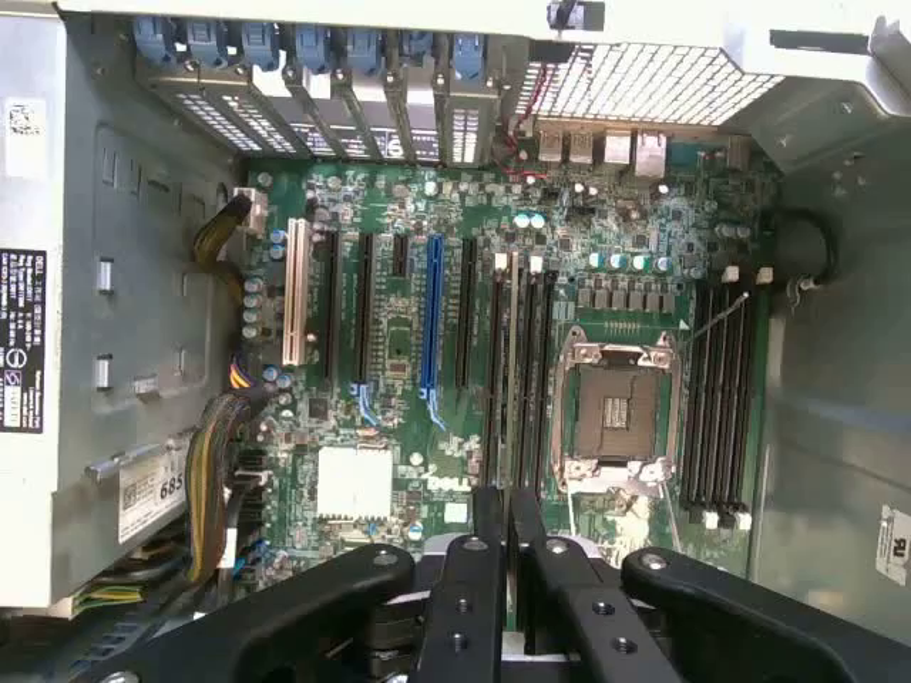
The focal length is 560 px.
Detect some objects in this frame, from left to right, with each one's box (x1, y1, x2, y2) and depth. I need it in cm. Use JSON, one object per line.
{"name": "black cable bundle", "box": [91, 548, 185, 585], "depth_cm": 27.0}
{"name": "black cable bundle", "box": [185, 388, 266, 585], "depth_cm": 25.9}
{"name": "black cable bundle", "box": [192, 194, 252, 303], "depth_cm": 26.7}
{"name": "black cable bundle", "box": [215, 480, 260, 606], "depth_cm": 30.7}
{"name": "green motherboard", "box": [242, 142, 777, 583], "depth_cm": 33.9}
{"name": "black cable bundle", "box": [760, 208, 840, 287], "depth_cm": 33.8}

